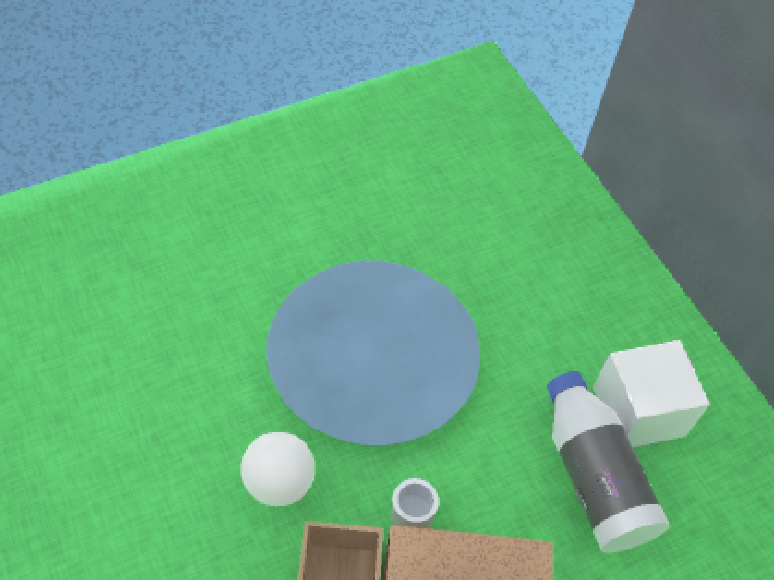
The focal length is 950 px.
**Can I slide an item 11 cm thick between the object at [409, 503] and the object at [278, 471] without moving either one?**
No.

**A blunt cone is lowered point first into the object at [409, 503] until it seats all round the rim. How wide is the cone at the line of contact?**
3 cm.

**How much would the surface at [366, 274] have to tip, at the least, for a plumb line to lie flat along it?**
77°.

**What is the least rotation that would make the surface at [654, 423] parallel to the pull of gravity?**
1°.

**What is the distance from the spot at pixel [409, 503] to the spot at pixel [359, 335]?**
16 cm.

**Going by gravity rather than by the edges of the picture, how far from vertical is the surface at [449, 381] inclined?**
75°.

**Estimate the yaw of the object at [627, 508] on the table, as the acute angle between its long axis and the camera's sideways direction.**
73°.

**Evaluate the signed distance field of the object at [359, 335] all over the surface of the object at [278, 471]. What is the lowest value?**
2 cm.

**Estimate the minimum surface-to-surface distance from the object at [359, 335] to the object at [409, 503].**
4 cm.

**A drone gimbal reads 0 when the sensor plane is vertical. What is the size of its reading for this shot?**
55°.

